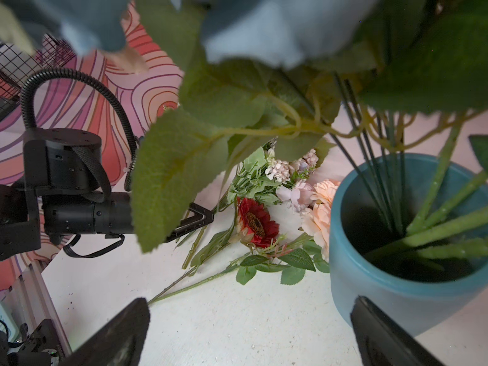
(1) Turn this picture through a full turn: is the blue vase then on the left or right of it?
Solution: right
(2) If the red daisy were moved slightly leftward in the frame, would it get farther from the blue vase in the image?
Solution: yes
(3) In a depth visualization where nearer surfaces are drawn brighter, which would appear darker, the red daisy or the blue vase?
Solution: the red daisy
